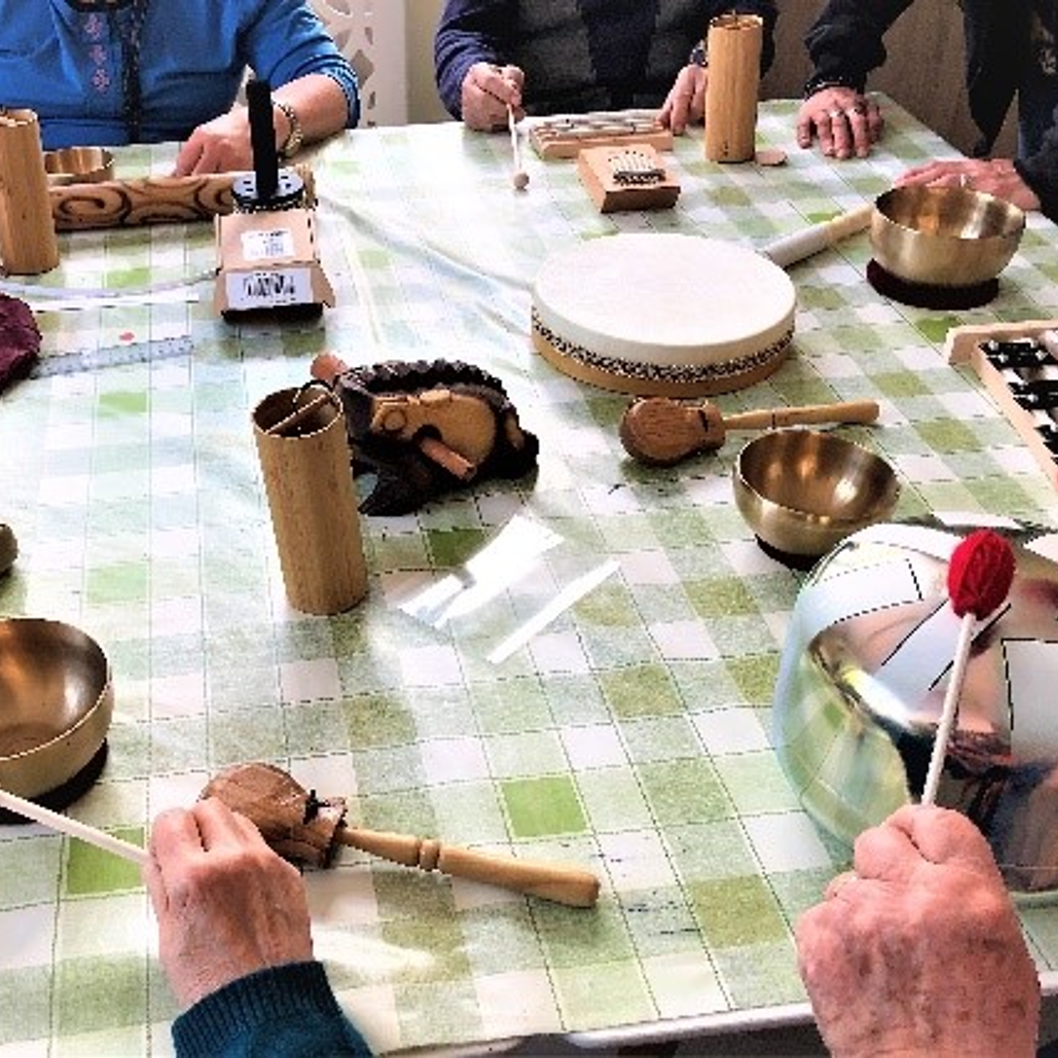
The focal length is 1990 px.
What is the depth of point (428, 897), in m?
1.255
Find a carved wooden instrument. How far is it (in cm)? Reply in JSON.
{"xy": [60, 199], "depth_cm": 203.2}
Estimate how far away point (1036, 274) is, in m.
1.930
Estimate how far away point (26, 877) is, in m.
1.265
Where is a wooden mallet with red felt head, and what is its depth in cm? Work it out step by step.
Pixel: (972, 607)
Edge pixels: (927, 803), (989, 530)
Size in the image = sqrt((989 - 927)^2 + (803 - 530)^2) = 280 px
Actual size: about 16.3 cm
Depth = focal length * actual size / size in the image = 1990 * 16.3 / 280 = 115.8 cm
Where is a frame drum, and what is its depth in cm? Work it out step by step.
Pixel: (661, 314)
Edge pixels: (532, 309), (793, 321)
Size in the image = sqrt((793 - 532)^2 + (321 - 309)^2) = 261 px
Actual size: about 23.0 cm
Depth = focal length * actual size / size in the image = 1990 * 23.0 / 261 = 175.4 cm
